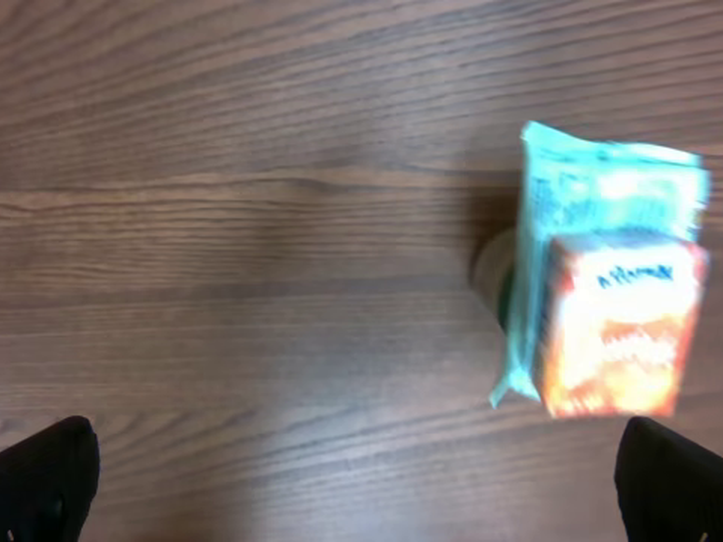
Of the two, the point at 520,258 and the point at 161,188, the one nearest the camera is the point at 520,258.
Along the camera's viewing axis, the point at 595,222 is 20.7 centimetres out.
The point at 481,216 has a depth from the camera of 31.7 centimetres.
